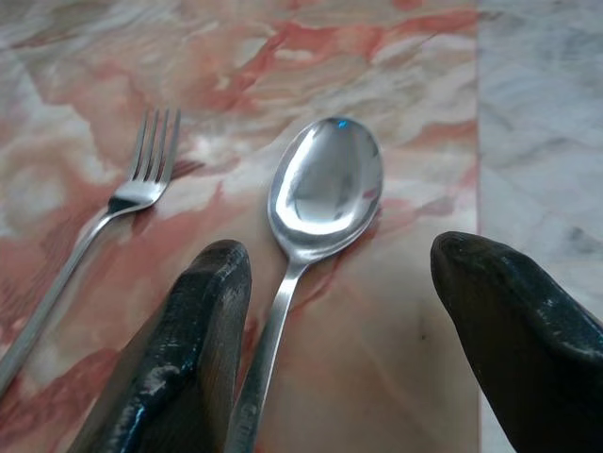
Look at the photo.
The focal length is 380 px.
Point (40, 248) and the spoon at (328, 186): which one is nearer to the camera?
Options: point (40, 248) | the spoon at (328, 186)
the spoon at (328, 186)

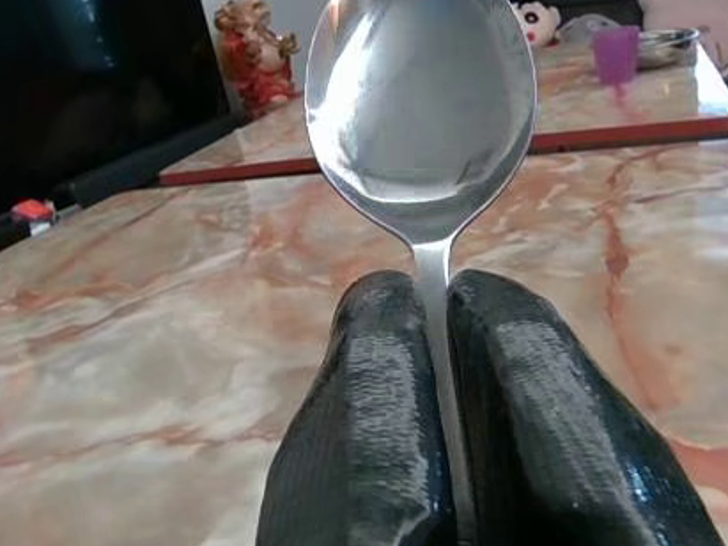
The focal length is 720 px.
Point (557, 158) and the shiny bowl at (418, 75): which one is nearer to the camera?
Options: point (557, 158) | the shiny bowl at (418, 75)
the shiny bowl at (418, 75)

